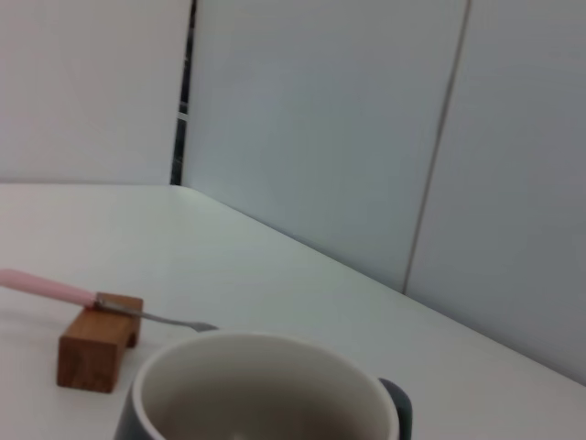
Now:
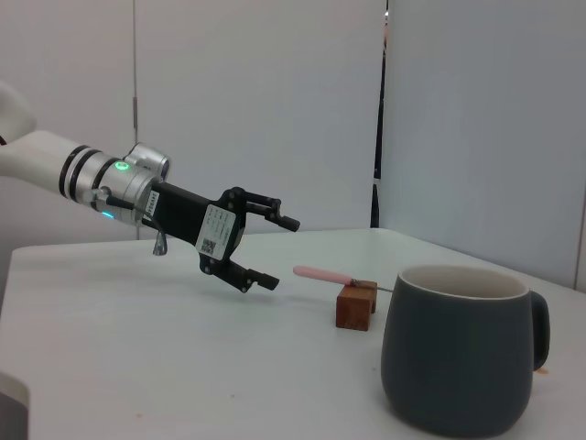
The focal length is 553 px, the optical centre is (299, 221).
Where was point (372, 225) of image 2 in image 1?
[174, 183]
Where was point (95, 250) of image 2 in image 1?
out of view
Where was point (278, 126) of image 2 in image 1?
[40, 31]
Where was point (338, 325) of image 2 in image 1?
[61, 384]
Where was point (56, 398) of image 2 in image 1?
out of view
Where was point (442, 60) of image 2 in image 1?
out of view
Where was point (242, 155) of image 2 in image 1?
out of view
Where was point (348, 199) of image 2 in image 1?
[143, 147]
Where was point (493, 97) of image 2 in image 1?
[333, 38]
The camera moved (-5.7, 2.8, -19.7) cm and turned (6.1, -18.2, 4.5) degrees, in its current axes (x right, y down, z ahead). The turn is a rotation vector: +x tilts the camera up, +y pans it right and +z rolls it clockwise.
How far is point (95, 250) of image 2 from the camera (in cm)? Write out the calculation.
Match in image 1: out of view, so can't triangulate
Depth by eye ~ 76.1 cm
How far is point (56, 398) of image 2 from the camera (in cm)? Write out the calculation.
Match in image 1: out of view, so can't triangulate
Depth by eye ~ 36.3 cm
